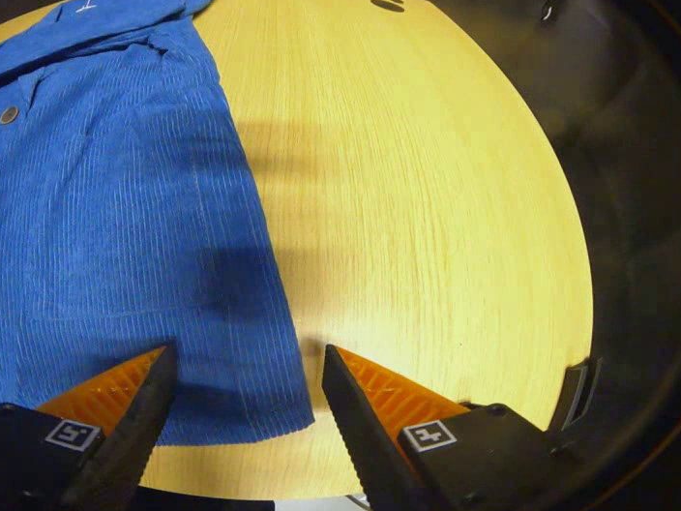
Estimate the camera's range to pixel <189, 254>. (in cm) Close to 14.6 centimeters.
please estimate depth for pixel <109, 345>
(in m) 0.118 meters from the camera.
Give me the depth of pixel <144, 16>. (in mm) 176 millimeters.
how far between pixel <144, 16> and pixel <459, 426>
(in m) My estimate is 0.413 meters.
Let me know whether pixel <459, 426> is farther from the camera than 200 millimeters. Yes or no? No.
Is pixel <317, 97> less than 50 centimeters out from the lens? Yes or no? Yes.
